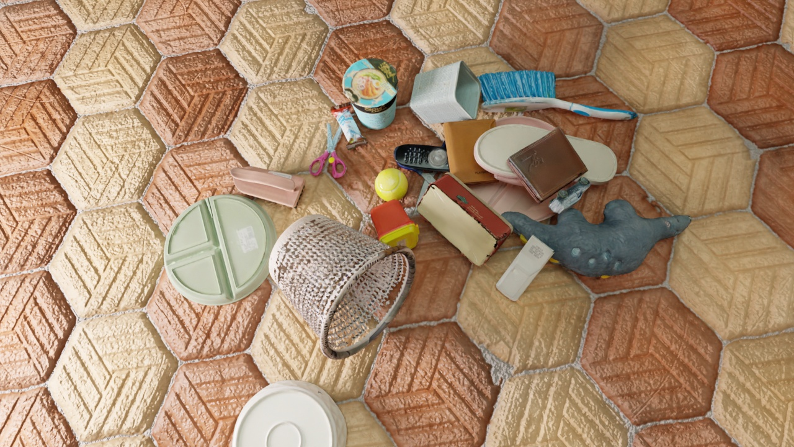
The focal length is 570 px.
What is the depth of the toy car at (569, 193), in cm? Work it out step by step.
Endpoints: (549, 208), (590, 182)
Actual span: about 8.7 cm
Span in the image = sqrt((590 - 549)^2 + (208 - 182)^2) = 49 px
Distance = focal length * actual span / span in the image = 570 * 8.7 / 49 = 101.2 cm
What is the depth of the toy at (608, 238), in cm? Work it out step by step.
Endpoints: (519, 234), (689, 216)
Actual span: about 30.9 cm
Span in the image = sqrt((689 - 519)^2 + (234 - 216)^2) = 171 px
Distance = focal length * actual span / span in the image = 570 * 30.9 / 171 = 103.0 cm
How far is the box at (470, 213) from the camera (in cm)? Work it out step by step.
Endpoints: (428, 185), (497, 249)
Actual span: about 17.3 cm
Span in the image = sqrt((497 - 428)^2 + (249 - 185)^2) = 94 px
Distance = focal length * actual span / span in the image = 570 * 17.3 / 94 = 104.9 cm
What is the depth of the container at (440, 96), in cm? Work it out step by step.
Endpoints: (412, 92), (480, 92)
Actual span: about 13.7 cm
Span in the image = 480 - 412 = 68 px
Distance = focal length * actual span / span in the image = 570 * 13.7 / 68 = 114.8 cm
